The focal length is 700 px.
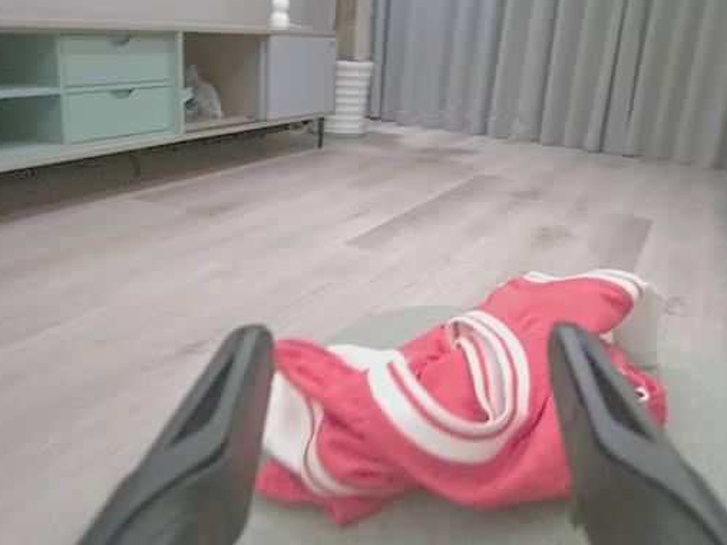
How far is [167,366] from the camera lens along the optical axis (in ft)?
3.948

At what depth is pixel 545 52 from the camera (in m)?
3.641

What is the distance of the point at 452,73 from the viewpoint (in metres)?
3.882

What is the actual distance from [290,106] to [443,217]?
0.957 metres

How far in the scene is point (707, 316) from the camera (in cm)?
154.1

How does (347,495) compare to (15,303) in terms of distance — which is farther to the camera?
(15,303)

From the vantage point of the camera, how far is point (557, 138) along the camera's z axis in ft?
12.203

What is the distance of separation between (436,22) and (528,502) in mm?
3863

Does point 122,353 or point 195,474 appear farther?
point 122,353

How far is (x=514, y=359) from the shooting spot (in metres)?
0.335

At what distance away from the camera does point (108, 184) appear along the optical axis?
2278 mm

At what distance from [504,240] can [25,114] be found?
1.365 m

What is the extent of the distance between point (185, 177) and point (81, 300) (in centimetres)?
110.1

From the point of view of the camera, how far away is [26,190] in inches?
85.68

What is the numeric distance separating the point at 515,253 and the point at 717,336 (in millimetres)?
596

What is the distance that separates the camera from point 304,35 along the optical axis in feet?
9.193

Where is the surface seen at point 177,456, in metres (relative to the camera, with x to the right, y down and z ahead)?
(-0.020, 0.020, 0.078)

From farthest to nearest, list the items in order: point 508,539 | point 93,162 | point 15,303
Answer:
point 93,162, point 15,303, point 508,539

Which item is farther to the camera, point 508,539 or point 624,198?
point 624,198

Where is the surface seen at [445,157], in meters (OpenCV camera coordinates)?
(0.371, -0.516, 3.143)

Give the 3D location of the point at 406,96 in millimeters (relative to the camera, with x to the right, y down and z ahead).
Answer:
(253, -1001, 4021)

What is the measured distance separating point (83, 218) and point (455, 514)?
1.837 m

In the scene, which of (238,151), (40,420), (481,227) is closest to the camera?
(40,420)
